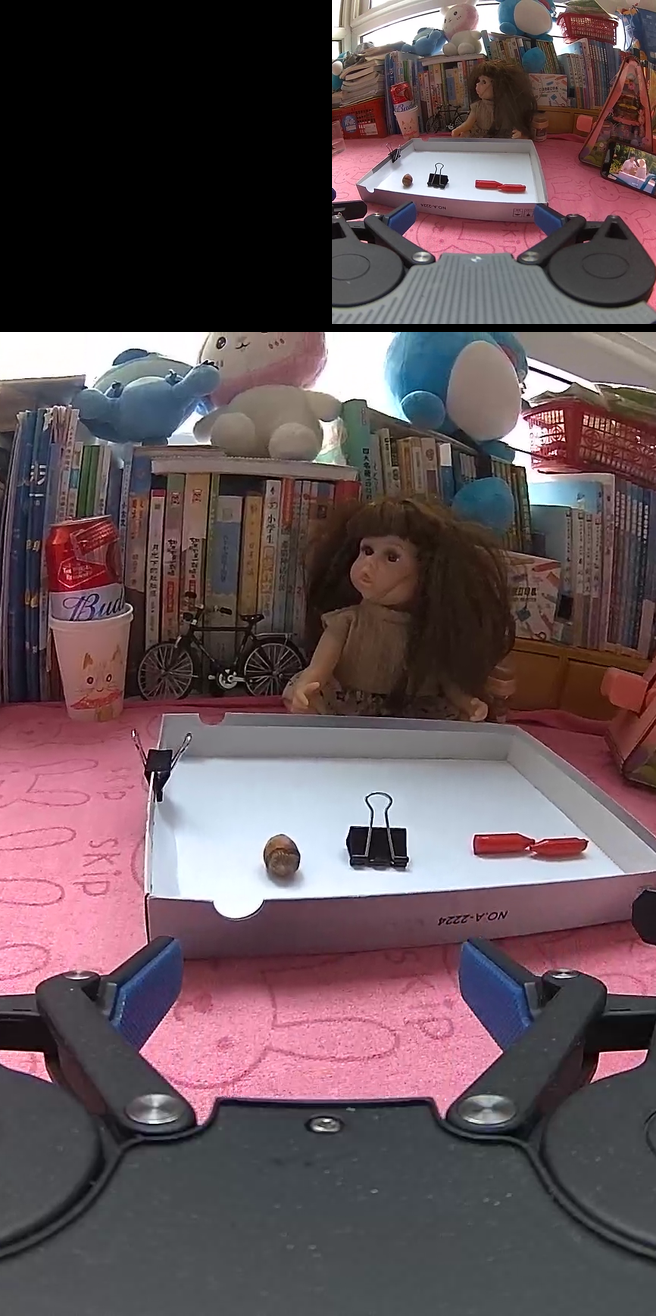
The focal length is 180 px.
Depth of point <515, 131> from the viewer, in inches? Digits only. -> 16.9
distance from camera to the black binder clip located at <438, 179>, in inches? Digits only. -> 12.3
Which of these two is further from the camera: point <410, 132>, the pink toy house located at <628, 112>? -> point <410, 132>
Which one is farther, camera-wise: point <403, 113> or the small brown nut located at <407, 180>? -> point <403, 113>
distance from camera to point <600, 115>, in inches? Digits only. -> 12.8
